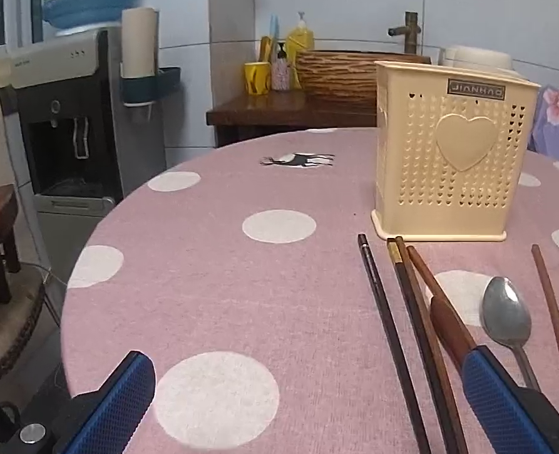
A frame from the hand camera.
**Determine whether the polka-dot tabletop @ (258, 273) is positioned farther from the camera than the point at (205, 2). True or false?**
False.

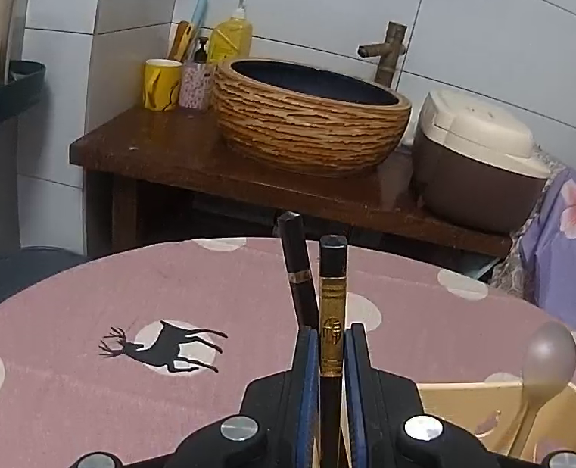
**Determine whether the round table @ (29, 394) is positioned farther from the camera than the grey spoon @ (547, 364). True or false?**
True.

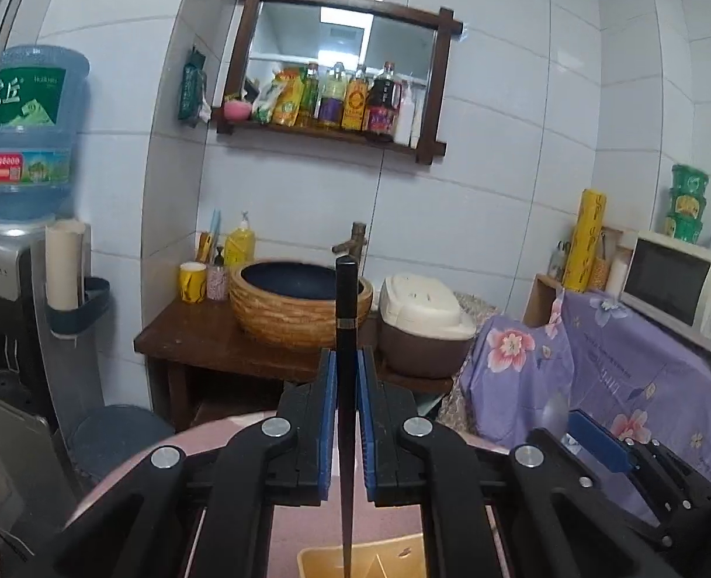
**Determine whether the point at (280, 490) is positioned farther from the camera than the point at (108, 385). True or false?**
False.

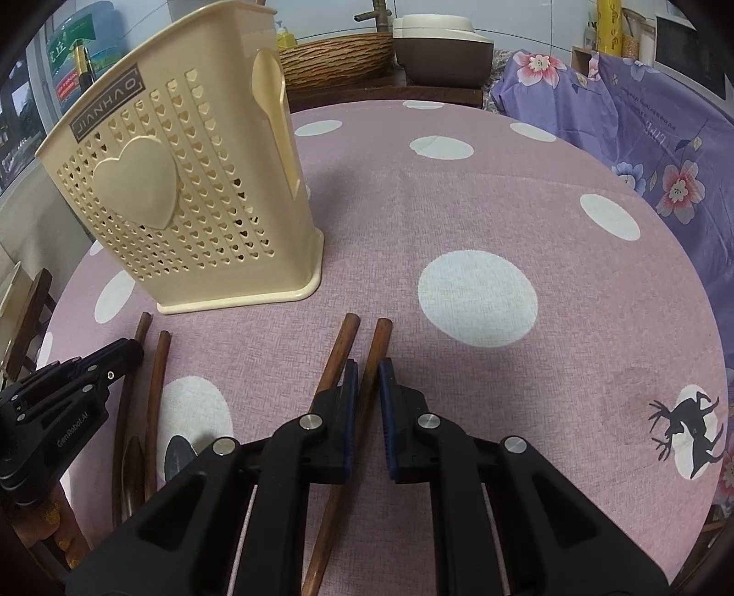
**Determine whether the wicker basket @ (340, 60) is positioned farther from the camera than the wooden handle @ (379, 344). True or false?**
True.

